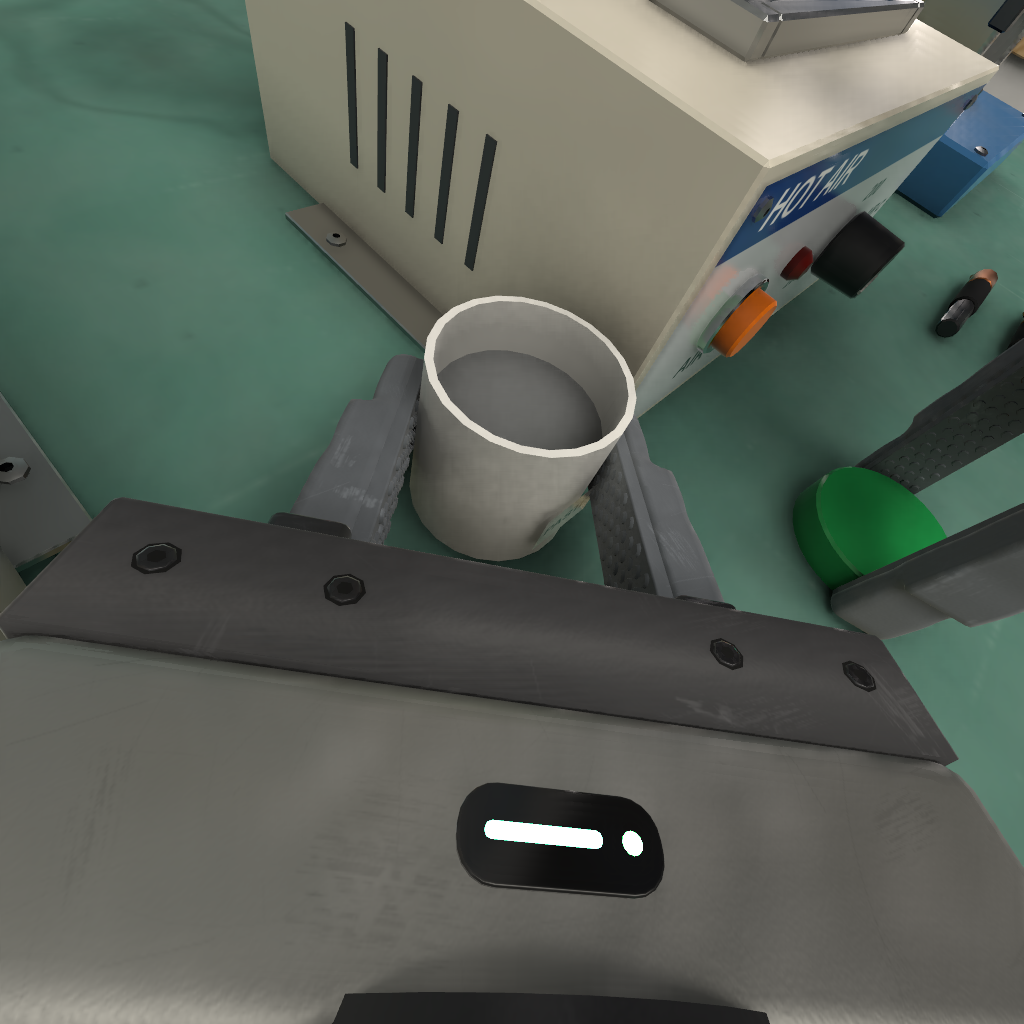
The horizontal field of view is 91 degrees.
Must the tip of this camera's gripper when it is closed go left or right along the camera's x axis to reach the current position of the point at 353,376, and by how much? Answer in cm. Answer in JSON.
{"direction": "left", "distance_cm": 5.5}

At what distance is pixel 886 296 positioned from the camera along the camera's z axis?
0.30 m

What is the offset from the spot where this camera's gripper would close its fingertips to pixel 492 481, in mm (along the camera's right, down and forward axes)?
(-4, 23, -34)

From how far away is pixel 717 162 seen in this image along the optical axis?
0.10 metres

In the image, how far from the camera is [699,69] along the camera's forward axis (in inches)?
4.55

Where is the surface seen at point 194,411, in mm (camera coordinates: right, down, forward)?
(-98, -31, 154)

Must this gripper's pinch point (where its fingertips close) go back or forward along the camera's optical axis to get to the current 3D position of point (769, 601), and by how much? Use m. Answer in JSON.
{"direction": "forward", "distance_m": 0.020}

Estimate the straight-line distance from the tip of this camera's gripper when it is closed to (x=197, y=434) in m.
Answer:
0.10

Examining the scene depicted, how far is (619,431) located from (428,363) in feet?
0.15

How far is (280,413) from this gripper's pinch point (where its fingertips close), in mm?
75

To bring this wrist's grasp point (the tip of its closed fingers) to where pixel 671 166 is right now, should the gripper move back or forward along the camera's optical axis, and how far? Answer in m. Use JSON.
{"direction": "back", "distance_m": 0.039}

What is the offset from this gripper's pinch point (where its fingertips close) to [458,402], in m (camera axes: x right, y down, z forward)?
(-0.014, 0.002, -0.020)

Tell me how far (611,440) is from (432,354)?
0.148ft

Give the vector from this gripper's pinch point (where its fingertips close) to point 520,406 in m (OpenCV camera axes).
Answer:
(0.003, 0.002, -0.016)

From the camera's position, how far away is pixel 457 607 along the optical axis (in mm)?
62

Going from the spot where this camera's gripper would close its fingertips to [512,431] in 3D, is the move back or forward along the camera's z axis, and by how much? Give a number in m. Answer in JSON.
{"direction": "back", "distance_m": 0.021}

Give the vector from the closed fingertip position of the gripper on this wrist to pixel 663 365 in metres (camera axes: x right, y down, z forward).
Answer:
(0.049, -0.016, 0.009)

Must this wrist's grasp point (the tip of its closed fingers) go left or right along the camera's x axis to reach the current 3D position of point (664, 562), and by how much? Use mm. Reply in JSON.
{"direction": "right", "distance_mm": 30}

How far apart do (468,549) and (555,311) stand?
0.07 metres

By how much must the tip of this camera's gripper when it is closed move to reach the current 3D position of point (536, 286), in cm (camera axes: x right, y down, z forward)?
(0.8, -4.0, 0.6)
